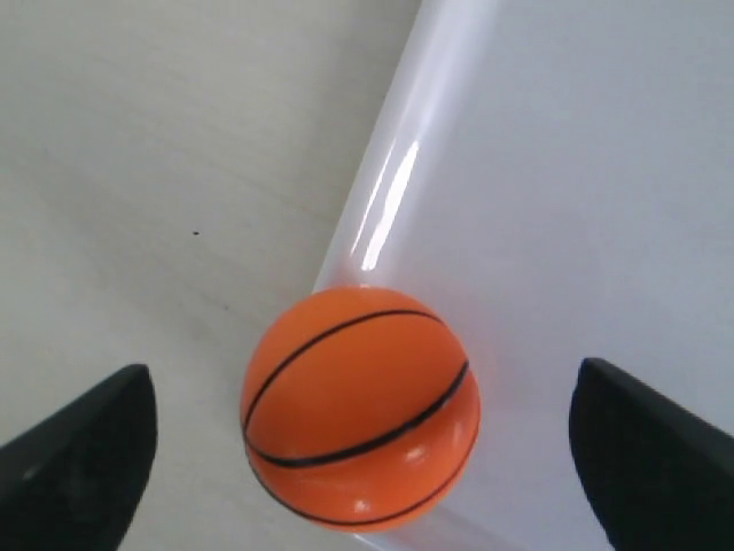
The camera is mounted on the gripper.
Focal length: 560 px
Does the orange ball fit in 0.9 inches of space side to side?
A) Yes B) No
Answer:
B) No
The tray or the orange ball, farther from camera?
A) the tray B) the orange ball
Answer:
A) the tray
